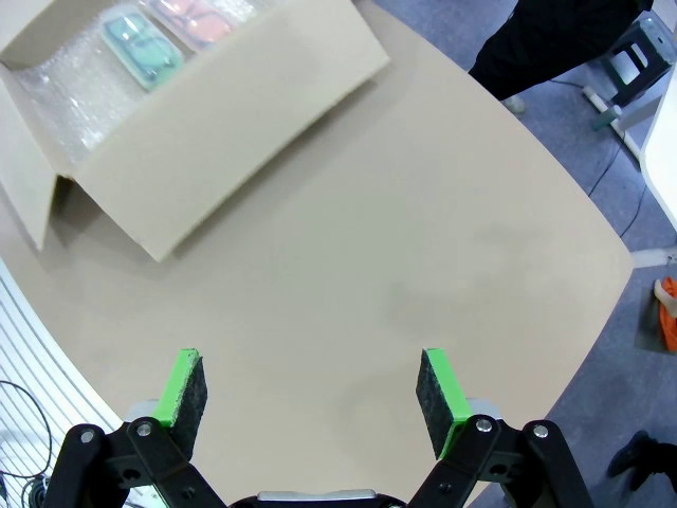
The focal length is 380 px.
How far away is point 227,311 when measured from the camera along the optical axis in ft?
1.279

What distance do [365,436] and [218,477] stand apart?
6.89 inches

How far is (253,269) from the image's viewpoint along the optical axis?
0.396 meters

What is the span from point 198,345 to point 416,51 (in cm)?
44.1

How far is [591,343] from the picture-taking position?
1.386 feet

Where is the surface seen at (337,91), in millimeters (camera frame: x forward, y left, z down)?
(338, 1, -161)

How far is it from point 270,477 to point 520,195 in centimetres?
44.5

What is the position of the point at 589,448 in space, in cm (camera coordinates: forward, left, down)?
(135.4, -116.3, 86.5)

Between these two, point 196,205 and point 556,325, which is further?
point 556,325

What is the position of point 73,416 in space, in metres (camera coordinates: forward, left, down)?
(0.358, 0.322, 0.188)

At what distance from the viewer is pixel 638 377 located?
4.623 feet

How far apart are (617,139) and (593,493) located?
1.775m

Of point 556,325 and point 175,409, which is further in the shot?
point 556,325

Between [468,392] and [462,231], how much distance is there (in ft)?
0.604

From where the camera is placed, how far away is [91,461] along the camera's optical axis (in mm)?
71

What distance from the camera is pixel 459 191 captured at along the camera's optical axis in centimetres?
42.3

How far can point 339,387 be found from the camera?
0.392 metres

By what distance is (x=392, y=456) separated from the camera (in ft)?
1.279

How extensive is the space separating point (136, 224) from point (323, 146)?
0.718 ft

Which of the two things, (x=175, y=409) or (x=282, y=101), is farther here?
(x=282, y=101)

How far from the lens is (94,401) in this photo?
1.193 ft

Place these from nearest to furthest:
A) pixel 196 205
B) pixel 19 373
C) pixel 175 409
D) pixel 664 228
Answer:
pixel 175 409
pixel 196 205
pixel 19 373
pixel 664 228

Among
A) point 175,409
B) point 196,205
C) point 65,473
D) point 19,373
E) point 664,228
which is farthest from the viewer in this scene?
point 664,228
